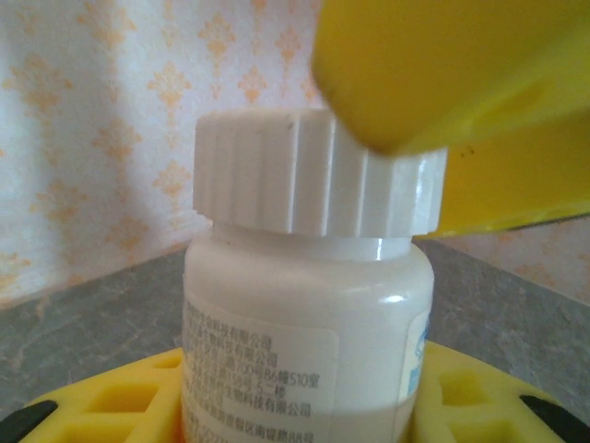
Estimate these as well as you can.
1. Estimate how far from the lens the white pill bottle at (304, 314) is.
About 50 millimeters.
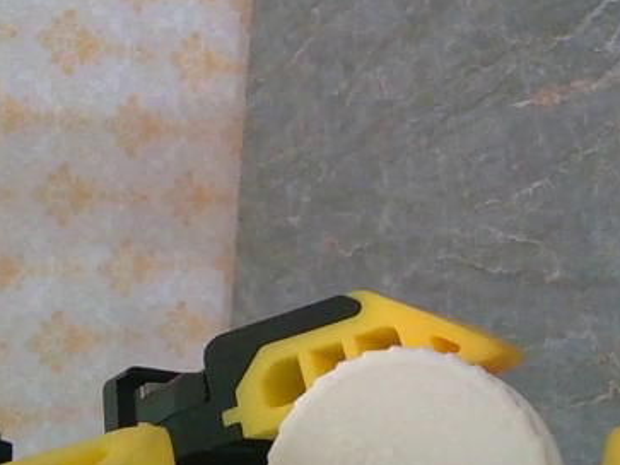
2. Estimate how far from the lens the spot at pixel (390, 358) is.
About 97 millimeters.
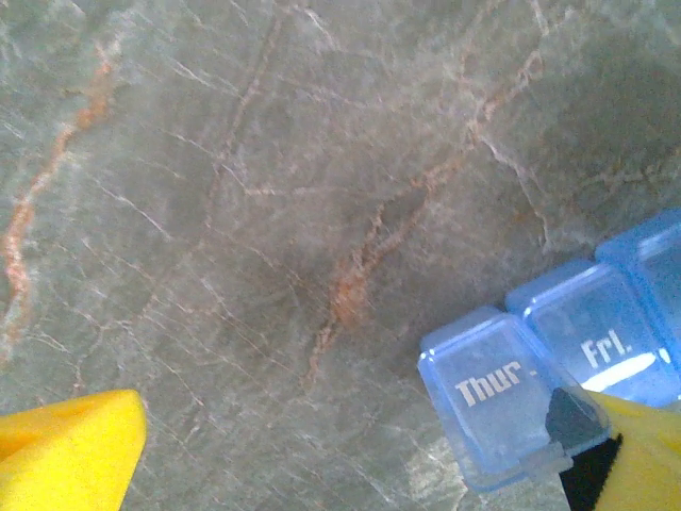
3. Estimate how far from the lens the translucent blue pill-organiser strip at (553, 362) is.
About 104 millimeters.
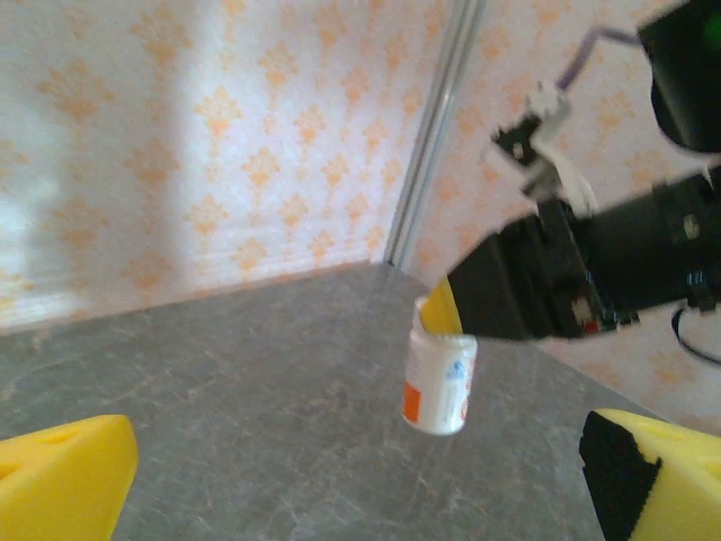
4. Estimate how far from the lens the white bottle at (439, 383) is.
About 277 millimeters.
